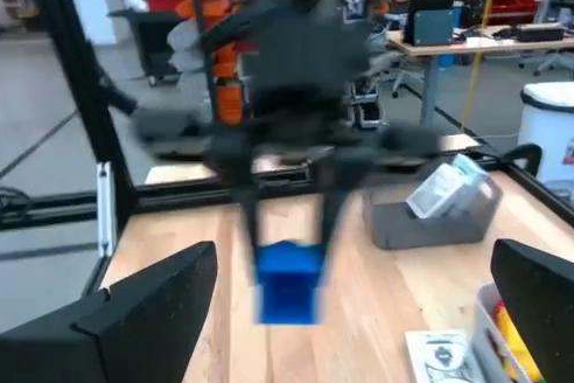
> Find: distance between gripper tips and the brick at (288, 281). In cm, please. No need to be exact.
Roughly 10 centimetres.
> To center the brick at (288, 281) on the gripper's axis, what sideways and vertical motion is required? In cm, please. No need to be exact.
3 centimetres left, 6 centimetres down.
